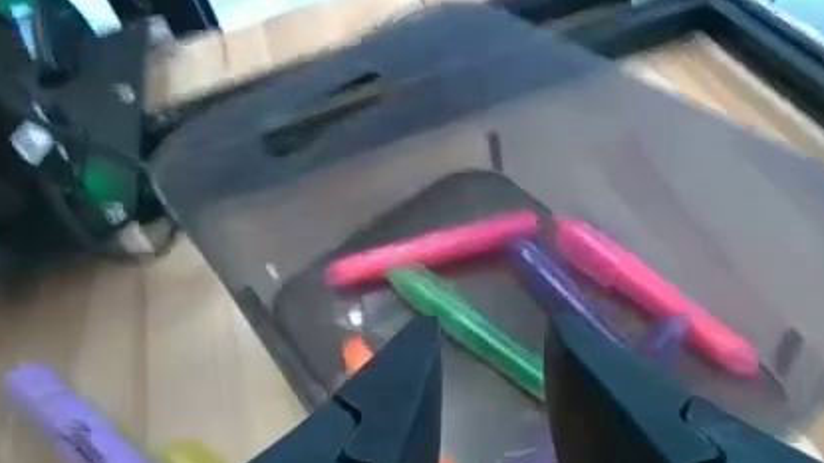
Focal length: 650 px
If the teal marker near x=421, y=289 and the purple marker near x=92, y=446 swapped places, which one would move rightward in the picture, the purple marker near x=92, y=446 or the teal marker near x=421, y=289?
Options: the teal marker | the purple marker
the purple marker
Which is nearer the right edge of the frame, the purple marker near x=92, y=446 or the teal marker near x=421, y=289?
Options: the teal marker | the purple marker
the teal marker
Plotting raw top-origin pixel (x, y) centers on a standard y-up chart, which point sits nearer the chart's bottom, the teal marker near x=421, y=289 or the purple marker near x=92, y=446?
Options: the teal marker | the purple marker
the teal marker
